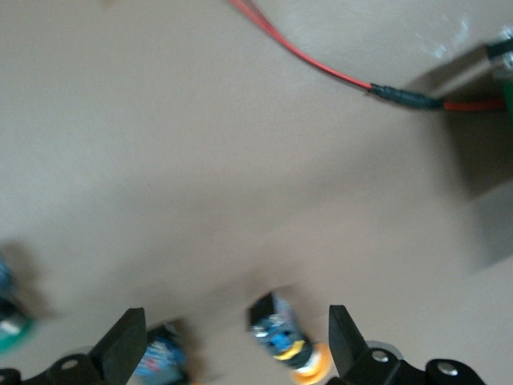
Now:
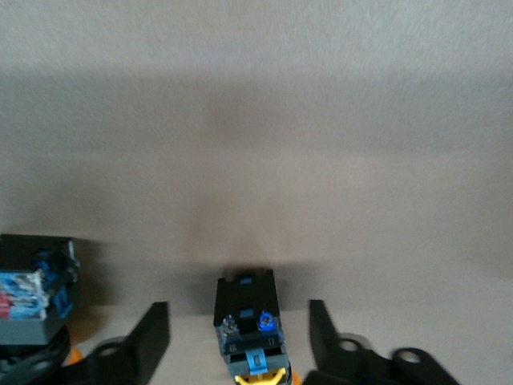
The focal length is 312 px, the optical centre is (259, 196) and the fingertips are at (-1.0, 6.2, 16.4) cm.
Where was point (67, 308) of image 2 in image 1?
[184, 357]
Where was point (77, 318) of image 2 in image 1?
[190, 361]
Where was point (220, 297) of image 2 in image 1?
[250, 317]
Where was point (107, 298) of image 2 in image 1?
[199, 346]
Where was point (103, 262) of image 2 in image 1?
[188, 327]
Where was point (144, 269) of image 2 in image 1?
[209, 321]
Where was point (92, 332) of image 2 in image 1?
[199, 367]
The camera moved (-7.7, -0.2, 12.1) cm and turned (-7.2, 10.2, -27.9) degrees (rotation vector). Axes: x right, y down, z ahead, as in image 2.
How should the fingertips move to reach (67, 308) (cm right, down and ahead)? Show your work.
Match in image 1: (184, 357)
Lens distortion: small
Without the rotation = (184, 357) rotated by (7.2, -10.2, 27.9) degrees = (68, 254)
Disparity in y = 254 - 308 = -54 px
Pixels from centre = 254 - 196 = 58 px
Depth = (focal length · move down - pixels from centre · move ahead) / disparity = (312 · (-0.2) - 58 · 12.1) / (-54) = (-62.4 - 701.8) / (-54) = -764.2 / (-54) = 14.2 cm
Right of the camera = (x - centre x) · depth / focal length = (67 - 259) · 14.2 / 312 = -8.7 cm
Down from the camera = (y - centre y) · depth / focal length = (308 - 196) · 14.2 / 312 = 5.1 cm
From the fingertips = (right, down, depth) - fingertips = (-8.7, 5.1, 14.2) - (-1.0, 6.2, 16.4) = (-7.7, -1.1, -2.2) cm
Would the fingertips close on that exact spot? no
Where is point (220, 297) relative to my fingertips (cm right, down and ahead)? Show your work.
Match in image 1: (250, 317)
Lens distortion: small
Without the rotation = (250, 317) rotated by (7.2, -10.2, 27.9) degrees = (150, 247)
Disparity in x = 150 - 220 = -70 px
Pixels from centre = 150 - 259 = -109 px
Depth = (focal length · move right - pixels from centre · move ahead) / disparity = (312 · (-7.7) - (-109) · 12.1) / (-70) = (-2402.4 - (-1318.9)) / (-70) = -1083.5 / (-70) = 15.5 cm
Right of the camera = (x - centre x) · depth / focal length = (220 - 259) · 15.5 / 312 = -1.9 cm
Down from the camera = (y - centre y) · depth / focal length = (297 - 196) · 15.5 / 312 = 5.0 cm
From the fingertips = (right, down, depth) - fingertips = (-1.9, 5.0, 15.5) - (-1.0, 6.2, 16.4) = (-0.9, -1.2, -0.9) cm
Would the fingertips close on that exact spot? maybe
